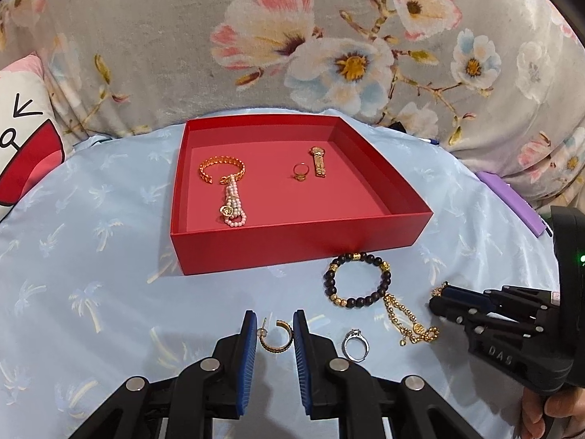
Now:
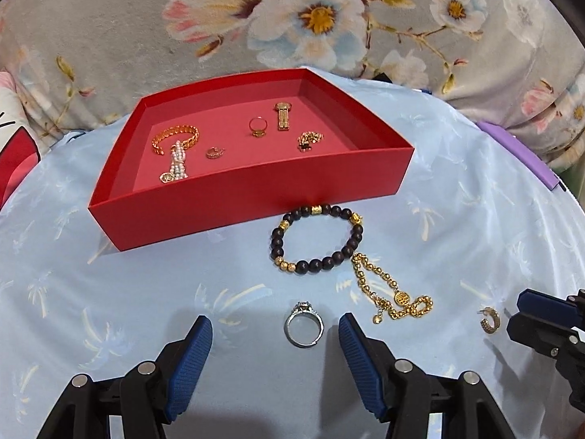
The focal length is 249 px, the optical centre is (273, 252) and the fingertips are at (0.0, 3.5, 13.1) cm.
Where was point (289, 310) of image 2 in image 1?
[344, 335]
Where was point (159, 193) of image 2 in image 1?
[232, 233]
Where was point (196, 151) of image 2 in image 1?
[244, 186]
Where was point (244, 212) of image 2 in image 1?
[298, 254]
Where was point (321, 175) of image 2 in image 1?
[359, 229]
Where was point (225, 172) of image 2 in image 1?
[287, 225]
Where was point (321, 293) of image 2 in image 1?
[364, 322]
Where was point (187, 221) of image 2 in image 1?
[251, 257]
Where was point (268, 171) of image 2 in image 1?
[320, 225]
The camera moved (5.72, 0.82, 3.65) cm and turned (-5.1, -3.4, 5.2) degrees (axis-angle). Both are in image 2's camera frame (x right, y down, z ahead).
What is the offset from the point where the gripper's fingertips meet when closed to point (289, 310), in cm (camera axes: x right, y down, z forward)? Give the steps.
In image 1: (344, 335)
Lens distortion: small
With the camera's turn undone = (344, 335) rotated by (5.1, 3.4, -5.2) degrees = (365, 305)
Parallax in x = 365 - 289 = 76 px
Pixels from centre = 365 - 273 = 92 px
Depth = (focal length * move right - pixels from centre * move ahead) / parallax = (249 * 5.72 - 92 * 3.65) / 76 = (1424.28 - 335.8) / 76 = 1088.48 / 76 = 14.3 cm
Right of the camera = (x - centre x) * depth / focal length = (289 - 273) * 14.3 / 249 = 0.9 cm
Down from the camera = (y - centre y) * depth / focal length = (310 - 252) * 14.3 / 249 = 3.3 cm
From the fingertips = (right, down, depth) - fingertips = (0.9, 3.3, 14.3) - (0.0, 3.5, 13.1) = (0.9, -0.2, 1.2) cm
If I closed now, would that point be between the fingertips? maybe
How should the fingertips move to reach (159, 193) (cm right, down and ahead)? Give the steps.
In image 1: (232, 233)
Lens distortion: too large to triangulate
Depth ~ 13.8 cm
Right of the camera ~ -7.0 cm
Down from the camera ~ -3.6 cm
From the fingertips = (right, down, depth) - fingertips = (-7.0, -3.6, 13.8) - (0.0, 3.5, 13.1) = (-7.0, -7.1, 0.7) cm
If I closed now, would that point be between the fingertips? no
